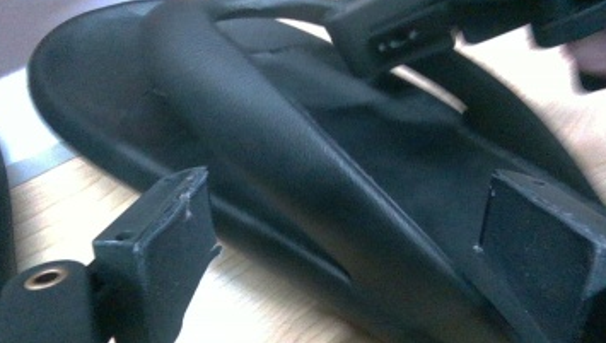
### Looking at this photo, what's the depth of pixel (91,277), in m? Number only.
0.064

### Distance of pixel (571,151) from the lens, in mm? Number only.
174

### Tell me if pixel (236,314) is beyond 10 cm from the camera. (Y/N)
Y

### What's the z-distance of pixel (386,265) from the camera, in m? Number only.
0.101

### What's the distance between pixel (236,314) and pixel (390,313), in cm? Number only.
5.9

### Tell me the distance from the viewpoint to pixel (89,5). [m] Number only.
0.232

